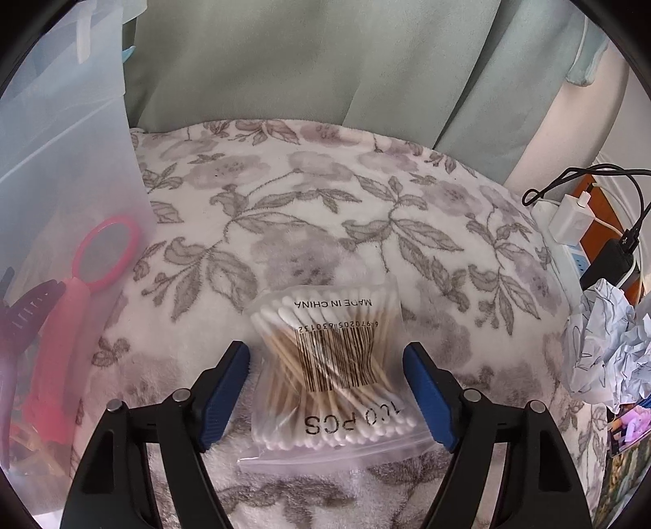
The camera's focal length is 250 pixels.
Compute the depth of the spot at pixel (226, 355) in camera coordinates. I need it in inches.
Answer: That's 3.8 inches.
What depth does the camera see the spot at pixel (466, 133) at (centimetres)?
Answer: 21.1 centimetres or so.
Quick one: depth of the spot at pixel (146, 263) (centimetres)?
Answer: Close to 13.4 centimetres.
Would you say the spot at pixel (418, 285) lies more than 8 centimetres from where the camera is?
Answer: Yes.
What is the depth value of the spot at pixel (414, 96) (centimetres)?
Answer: The camera is 18.6 centimetres from the spot at pixel (414, 96).
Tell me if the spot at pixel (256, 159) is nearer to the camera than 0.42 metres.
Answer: Yes.
